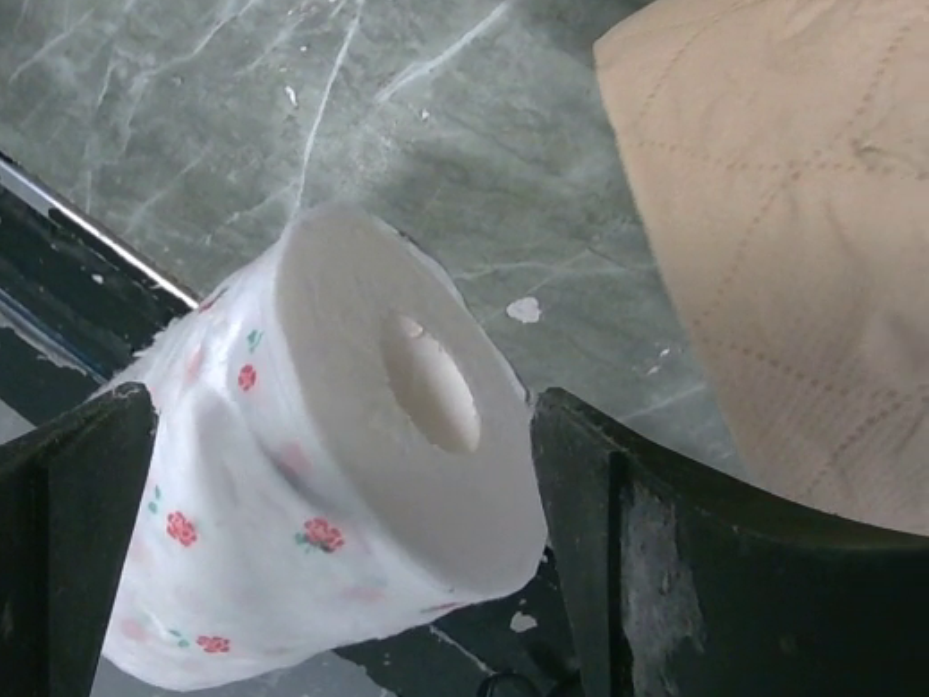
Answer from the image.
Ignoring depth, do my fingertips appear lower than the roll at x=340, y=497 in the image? No.
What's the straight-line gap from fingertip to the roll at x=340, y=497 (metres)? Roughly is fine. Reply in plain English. I estimate 0.02m.
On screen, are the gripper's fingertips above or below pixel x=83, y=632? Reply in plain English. The gripper's fingertips appear above pixel x=83, y=632 in the image.
